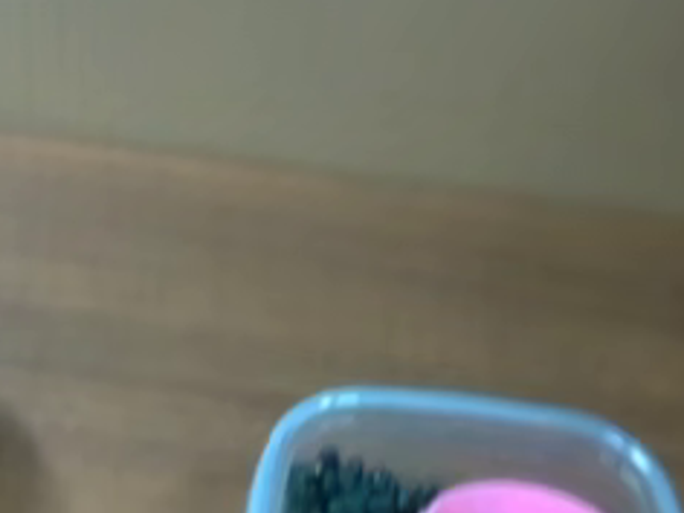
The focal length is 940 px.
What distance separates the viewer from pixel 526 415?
38.9 centimetres

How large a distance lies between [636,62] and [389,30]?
164 mm

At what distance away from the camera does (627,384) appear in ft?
1.723

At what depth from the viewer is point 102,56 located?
63.7 cm

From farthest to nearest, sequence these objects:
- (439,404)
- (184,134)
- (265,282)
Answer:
(184,134)
(265,282)
(439,404)

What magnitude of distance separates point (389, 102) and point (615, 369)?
0.235 m

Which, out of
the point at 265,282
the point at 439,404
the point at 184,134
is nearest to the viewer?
the point at 439,404

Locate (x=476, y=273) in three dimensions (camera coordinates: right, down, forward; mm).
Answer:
(85, 10, 594)

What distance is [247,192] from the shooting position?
25.19 inches

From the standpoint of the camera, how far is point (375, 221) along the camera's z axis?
628 millimetres

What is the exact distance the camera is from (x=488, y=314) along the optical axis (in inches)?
22.14

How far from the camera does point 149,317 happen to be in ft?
1.726

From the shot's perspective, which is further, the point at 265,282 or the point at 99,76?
the point at 99,76

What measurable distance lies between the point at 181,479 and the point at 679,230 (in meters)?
0.405

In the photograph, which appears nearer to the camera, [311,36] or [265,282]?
[265,282]

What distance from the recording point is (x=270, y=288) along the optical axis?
0.560m

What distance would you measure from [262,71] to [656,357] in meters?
0.313

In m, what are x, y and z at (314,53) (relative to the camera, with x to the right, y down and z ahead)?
(-0.018, -0.136, 0.626)

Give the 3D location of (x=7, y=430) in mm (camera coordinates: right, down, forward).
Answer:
(-158, 82, 449)

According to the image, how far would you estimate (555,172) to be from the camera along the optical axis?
0.666 meters

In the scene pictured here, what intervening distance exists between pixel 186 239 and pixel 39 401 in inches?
6.15

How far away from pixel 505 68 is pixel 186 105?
220mm
